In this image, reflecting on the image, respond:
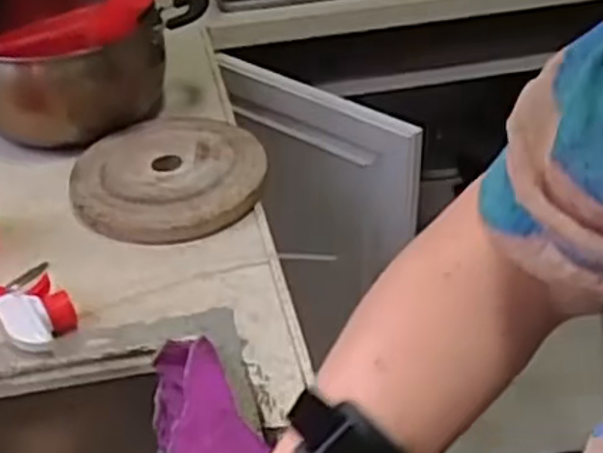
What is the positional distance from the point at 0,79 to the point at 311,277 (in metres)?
0.430

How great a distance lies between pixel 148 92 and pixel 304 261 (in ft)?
1.265

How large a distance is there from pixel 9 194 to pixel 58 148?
5.00 inches

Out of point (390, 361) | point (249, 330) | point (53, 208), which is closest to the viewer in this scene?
point (390, 361)

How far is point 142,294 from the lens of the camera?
775 mm

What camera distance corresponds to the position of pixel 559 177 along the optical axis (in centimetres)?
32.9

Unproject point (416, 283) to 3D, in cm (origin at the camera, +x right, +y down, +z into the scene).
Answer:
(5.0, 2.5, 37.3)

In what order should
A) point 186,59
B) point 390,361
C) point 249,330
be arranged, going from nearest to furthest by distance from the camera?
point 390,361 < point 249,330 < point 186,59

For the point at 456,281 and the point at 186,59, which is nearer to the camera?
the point at 456,281

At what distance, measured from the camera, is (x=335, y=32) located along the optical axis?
1.374 m

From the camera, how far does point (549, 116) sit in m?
0.348

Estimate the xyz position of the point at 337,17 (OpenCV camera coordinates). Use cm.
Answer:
(5.6, -33.7, 135.6)

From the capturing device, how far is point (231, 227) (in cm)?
84.3

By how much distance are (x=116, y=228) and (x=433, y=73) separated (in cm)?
86.5

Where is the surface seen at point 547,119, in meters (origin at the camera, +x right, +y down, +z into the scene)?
(0.100, -0.044, 0.347)

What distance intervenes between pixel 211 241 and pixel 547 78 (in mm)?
523

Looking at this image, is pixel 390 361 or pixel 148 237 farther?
pixel 148 237

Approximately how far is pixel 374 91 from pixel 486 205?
120.0 cm

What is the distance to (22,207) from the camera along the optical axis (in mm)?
881

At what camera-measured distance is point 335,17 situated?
4.451 ft

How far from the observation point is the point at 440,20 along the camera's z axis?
1.412 meters

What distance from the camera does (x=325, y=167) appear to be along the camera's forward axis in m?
1.313

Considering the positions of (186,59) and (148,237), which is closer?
(148,237)
